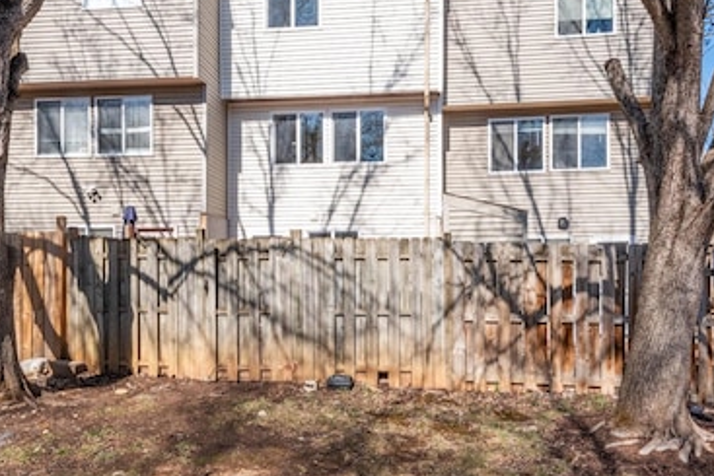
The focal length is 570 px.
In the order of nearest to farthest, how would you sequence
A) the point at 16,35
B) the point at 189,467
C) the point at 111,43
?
the point at 189,467, the point at 16,35, the point at 111,43

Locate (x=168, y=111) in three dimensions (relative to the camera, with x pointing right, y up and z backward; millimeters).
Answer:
(-4244, 2819, -13020)

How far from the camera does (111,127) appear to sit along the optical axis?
13182mm

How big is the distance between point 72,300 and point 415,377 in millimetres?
4380

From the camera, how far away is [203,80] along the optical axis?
12.7 m

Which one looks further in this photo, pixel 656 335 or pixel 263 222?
pixel 263 222

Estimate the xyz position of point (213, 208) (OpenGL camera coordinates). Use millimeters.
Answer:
(-3259, 638, -13005)

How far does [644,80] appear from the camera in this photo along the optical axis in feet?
42.5

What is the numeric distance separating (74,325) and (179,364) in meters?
1.45

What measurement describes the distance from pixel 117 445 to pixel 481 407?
11.6 feet

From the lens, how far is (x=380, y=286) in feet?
22.1

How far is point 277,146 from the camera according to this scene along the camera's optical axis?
13659mm

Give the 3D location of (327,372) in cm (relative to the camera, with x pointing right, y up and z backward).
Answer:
(-35, -163, -683)

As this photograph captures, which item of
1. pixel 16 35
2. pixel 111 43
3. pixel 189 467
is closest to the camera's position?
pixel 189 467

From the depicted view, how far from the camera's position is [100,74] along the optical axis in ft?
41.8

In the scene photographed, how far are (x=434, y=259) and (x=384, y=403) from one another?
68.5 inches

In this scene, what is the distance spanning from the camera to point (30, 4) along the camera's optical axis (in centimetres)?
623

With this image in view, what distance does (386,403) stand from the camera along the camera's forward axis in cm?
611

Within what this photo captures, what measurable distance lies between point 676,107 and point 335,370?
445 centimetres

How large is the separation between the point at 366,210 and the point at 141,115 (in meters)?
5.55

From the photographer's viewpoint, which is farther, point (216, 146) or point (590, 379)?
point (216, 146)

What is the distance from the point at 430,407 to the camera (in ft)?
19.6

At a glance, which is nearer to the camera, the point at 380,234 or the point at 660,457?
the point at 660,457
